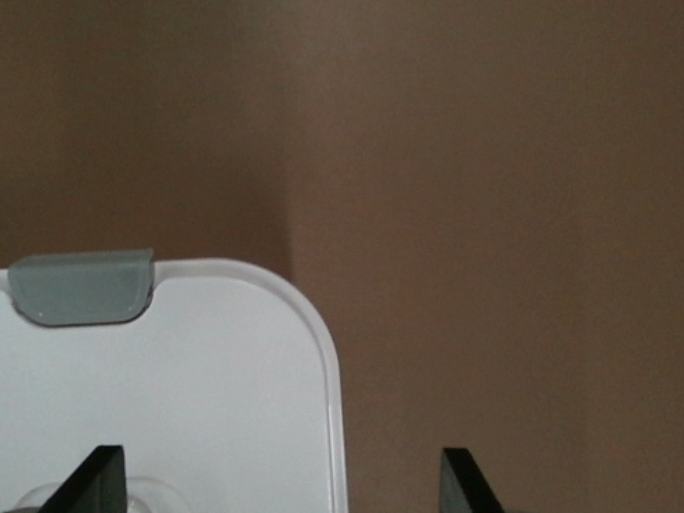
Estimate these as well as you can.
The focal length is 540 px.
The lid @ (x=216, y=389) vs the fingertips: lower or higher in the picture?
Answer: Higher
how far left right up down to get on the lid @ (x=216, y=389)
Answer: Left: 3.7 centimetres, up: 0.0 centimetres
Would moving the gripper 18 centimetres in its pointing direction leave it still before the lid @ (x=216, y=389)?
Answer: No
